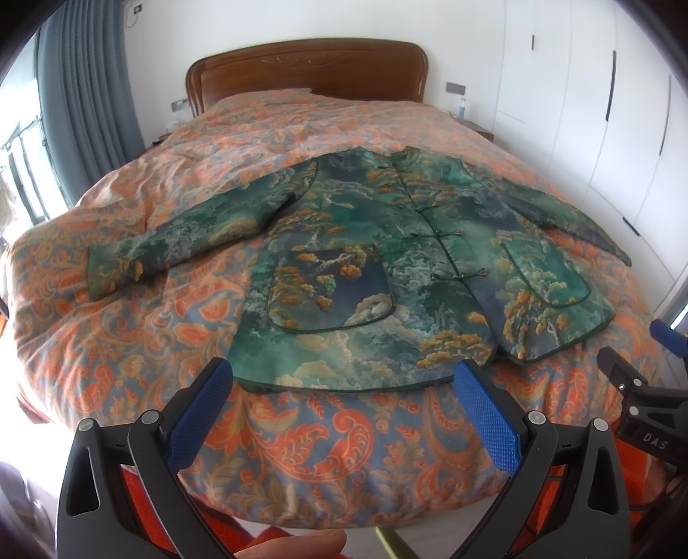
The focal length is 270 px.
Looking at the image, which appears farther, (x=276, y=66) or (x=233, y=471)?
(x=276, y=66)

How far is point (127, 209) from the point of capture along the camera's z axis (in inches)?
19.07

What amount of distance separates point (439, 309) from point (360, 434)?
0.154m

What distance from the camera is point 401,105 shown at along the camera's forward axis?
4.543 ft

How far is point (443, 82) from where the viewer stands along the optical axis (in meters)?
1.553

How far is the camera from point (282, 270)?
1.087ft

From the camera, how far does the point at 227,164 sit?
61.8 cm

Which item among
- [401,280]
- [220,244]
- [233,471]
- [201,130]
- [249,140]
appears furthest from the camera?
[201,130]

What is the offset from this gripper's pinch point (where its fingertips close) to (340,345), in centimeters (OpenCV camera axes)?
(-0.1, 2.7, 11.8)

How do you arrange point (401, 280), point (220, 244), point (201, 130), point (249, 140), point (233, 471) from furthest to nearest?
point (201, 130)
point (249, 140)
point (220, 244)
point (401, 280)
point (233, 471)

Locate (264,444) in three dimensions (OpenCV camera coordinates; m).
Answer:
(-0.076, 0.160, 0.212)

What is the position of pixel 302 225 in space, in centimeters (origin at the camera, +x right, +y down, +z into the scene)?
(-6.3, -8.7, 40.8)

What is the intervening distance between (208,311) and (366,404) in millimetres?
229

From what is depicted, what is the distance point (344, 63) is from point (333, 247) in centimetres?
174.8

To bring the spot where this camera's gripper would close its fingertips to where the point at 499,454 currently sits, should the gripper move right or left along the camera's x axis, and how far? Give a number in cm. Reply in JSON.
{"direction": "right", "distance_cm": 5.2}

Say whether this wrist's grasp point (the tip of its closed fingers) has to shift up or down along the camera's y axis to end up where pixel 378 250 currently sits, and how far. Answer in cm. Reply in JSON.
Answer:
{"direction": "up", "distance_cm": 7.7}

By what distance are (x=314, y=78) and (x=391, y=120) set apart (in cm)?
81.4

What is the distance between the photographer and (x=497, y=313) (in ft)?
0.889

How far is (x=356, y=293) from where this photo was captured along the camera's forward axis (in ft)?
0.972

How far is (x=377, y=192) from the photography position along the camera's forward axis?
0.484m

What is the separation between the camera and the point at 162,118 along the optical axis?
144.1 centimetres

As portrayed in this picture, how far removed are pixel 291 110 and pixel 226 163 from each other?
0.814 meters

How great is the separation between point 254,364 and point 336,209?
0.956 feet

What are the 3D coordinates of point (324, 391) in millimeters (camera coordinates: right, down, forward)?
(-16, 99, 222)

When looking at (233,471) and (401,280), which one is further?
(401,280)

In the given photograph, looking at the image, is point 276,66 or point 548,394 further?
point 276,66

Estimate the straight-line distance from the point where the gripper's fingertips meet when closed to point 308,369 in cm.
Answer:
11.7
